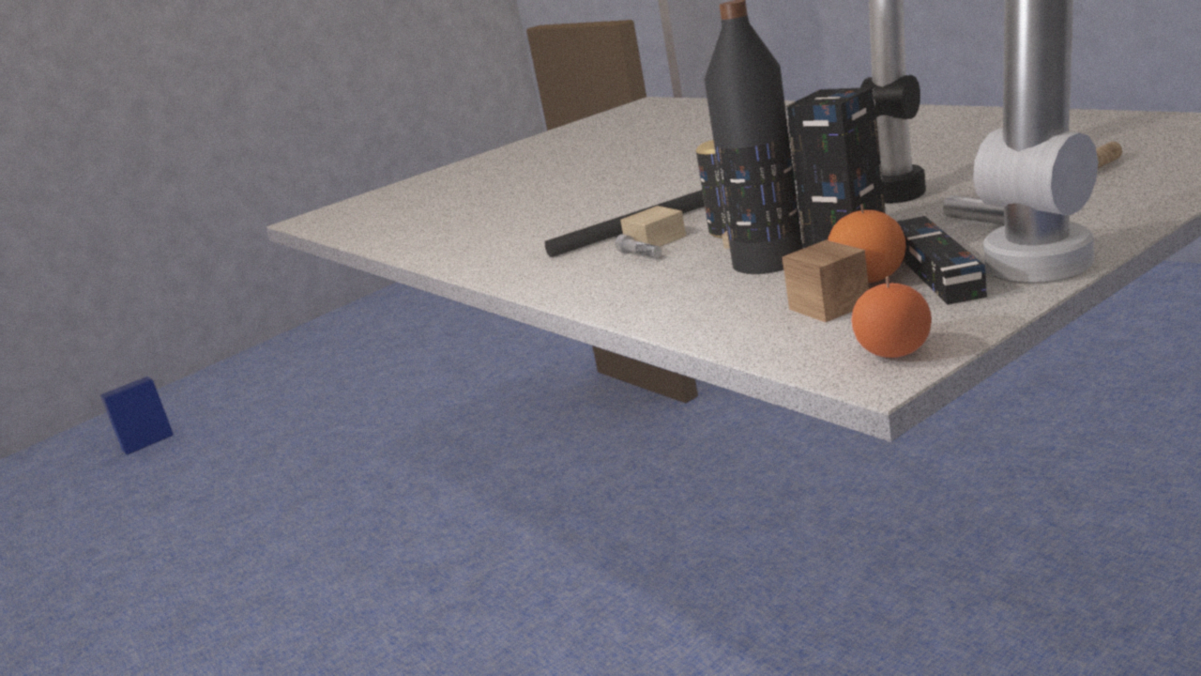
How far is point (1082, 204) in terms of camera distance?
1101mm

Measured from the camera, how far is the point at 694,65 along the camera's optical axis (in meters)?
2.901

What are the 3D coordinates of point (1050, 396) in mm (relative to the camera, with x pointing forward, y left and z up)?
(2729, -1135, -148)

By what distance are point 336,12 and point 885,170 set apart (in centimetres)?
338.1

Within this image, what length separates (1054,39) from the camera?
1.046 meters

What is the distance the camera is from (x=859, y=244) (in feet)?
3.809

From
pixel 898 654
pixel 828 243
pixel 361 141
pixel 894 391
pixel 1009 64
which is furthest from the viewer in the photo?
pixel 361 141

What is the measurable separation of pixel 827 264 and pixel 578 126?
4.373 feet

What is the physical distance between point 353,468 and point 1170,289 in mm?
2435

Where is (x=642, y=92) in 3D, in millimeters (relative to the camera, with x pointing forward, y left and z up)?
(2767, -107, 628)

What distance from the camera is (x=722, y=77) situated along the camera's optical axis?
1.215 m

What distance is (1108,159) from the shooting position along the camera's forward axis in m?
1.411

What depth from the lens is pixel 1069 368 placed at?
2.845m

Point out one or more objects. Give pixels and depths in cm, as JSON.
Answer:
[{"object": "block", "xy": [655, 225], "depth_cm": 145.2}, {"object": "bottle", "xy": [752, 146], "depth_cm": 123.3}]

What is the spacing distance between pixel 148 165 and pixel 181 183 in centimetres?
13.4

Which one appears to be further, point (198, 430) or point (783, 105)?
point (198, 430)

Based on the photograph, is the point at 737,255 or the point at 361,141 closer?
the point at 737,255

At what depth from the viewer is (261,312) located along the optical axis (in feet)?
14.008
